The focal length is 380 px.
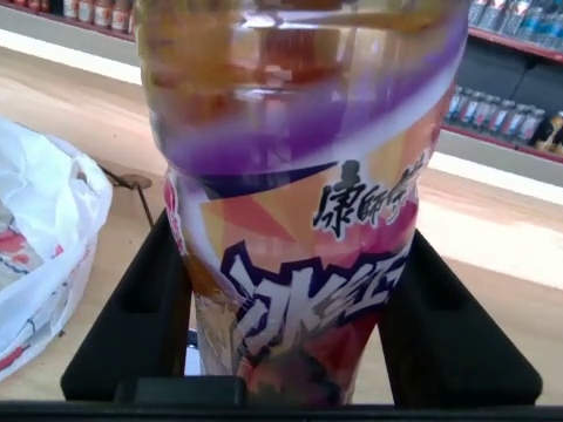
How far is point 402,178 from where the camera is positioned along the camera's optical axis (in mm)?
72

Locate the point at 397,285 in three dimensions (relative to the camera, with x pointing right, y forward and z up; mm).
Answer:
(26, 92, -17)

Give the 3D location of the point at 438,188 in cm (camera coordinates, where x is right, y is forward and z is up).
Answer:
(20.7, 53.8, 3.0)

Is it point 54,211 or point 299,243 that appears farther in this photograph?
point 54,211

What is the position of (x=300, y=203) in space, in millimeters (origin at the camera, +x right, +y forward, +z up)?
(3, 67, 1)

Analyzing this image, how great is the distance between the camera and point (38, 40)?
0.39m

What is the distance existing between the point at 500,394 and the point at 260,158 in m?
0.06

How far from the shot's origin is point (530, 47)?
68.25 inches

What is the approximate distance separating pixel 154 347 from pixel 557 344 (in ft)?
1.86

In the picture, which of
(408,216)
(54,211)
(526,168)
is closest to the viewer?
(408,216)

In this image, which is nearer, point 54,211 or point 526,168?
point 54,211

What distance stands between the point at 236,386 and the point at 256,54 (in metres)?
0.05

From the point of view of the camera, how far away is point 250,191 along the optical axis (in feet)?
0.22

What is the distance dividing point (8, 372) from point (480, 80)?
2129mm

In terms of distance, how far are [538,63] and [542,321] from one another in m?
1.74

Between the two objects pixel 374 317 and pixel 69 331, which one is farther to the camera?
pixel 69 331

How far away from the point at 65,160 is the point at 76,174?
21 mm

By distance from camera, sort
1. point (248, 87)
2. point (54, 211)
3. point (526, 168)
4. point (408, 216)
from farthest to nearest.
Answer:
point (526, 168)
point (54, 211)
point (408, 216)
point (248, 87)

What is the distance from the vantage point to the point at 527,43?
1.73 metres

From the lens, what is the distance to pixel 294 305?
8.0 centimetres

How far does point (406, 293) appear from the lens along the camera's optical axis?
3.41 inches

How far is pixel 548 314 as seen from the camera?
0.54m

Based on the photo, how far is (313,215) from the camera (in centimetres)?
6.8
